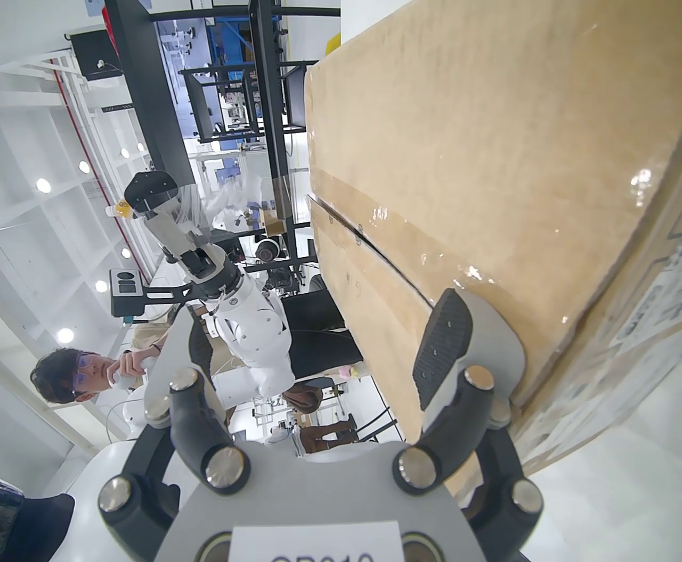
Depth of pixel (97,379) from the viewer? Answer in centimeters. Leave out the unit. 89.2
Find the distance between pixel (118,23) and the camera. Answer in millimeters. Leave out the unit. 512
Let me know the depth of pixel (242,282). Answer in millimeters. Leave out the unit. 371
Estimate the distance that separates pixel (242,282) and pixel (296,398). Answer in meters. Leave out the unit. 1.018
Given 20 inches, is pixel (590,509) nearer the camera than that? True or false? true
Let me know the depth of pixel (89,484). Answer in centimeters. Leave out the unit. 36.9
